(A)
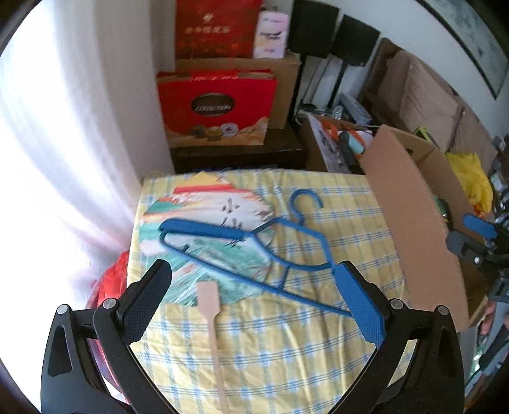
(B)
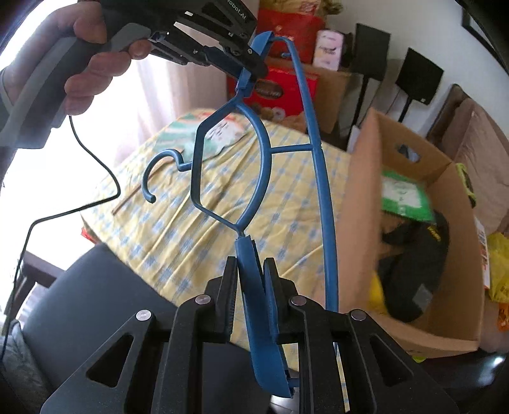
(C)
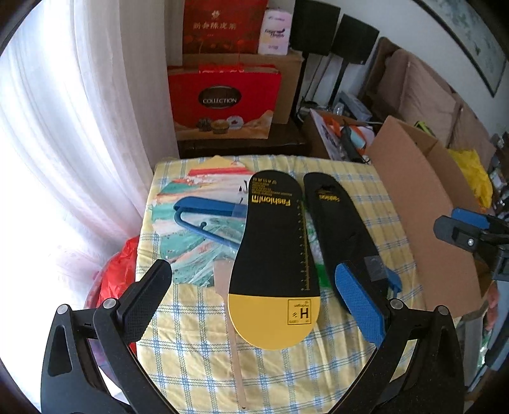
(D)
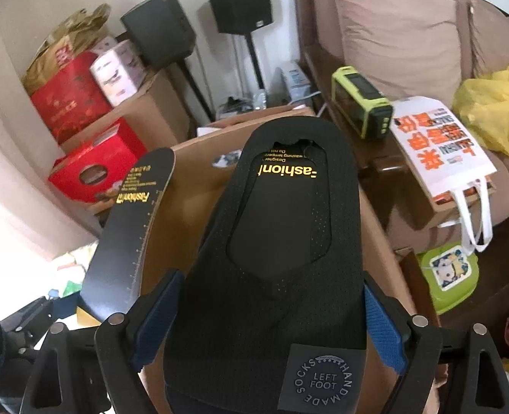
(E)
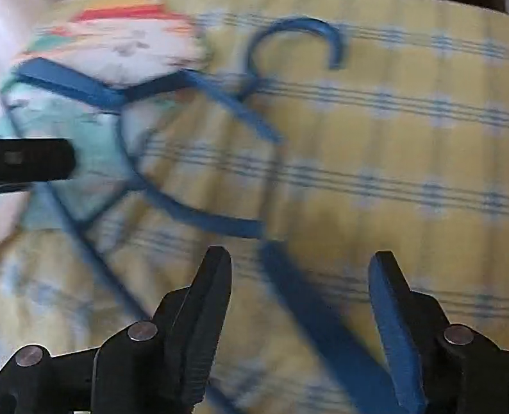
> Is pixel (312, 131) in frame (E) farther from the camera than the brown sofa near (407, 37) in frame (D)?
Nope
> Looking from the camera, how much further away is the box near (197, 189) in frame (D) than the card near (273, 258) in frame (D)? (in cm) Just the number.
26.6
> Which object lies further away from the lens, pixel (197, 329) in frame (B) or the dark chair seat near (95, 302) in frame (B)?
dark chair seat near (95, 302) in frame (B)
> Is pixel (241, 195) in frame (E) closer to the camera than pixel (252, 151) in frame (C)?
Yep
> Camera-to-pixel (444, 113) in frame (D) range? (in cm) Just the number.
42.9
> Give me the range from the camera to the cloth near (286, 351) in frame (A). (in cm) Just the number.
18.7
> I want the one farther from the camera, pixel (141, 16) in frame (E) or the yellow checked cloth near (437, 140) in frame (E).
pixel (141, 16) in frame (E)
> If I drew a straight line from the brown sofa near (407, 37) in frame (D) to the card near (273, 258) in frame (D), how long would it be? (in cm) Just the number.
78.5
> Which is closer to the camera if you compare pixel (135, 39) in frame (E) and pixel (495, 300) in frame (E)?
pixel (495, 300) in frame (E)
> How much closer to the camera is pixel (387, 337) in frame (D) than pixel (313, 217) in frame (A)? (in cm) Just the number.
22.7
